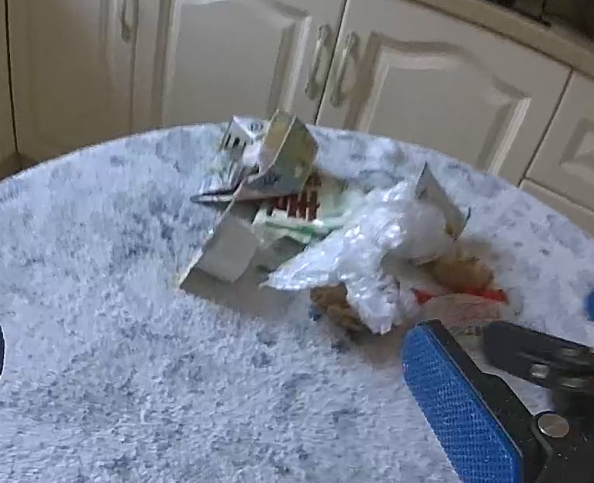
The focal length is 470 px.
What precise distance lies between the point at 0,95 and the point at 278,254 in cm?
114.6

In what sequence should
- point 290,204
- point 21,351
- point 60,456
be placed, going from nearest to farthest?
point 60,456
point 21,351
point 290,204

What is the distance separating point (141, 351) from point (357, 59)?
2.362 ft

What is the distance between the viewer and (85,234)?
0.24 metres

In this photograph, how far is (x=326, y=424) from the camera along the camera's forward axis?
200 mm

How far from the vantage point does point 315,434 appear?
0.639 ft

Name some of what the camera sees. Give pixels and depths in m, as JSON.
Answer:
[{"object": "round table", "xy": [123, 415], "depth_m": 0.178}]

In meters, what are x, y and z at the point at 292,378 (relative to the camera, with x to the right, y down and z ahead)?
(0.000, 0.061, 0.213)

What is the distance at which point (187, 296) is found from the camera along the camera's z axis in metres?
0.23

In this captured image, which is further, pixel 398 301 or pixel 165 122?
pixel 165 122

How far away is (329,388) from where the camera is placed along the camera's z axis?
21.4 centimetres

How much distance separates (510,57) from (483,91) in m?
0.08

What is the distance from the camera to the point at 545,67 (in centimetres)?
70.4

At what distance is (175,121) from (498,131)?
0.65 meters

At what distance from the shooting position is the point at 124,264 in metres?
0.24

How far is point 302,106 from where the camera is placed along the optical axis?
2.914 feet

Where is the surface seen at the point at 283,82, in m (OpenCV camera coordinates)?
(-0.020, -0.289, 0.870)

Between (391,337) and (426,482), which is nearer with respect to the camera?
(426,482)
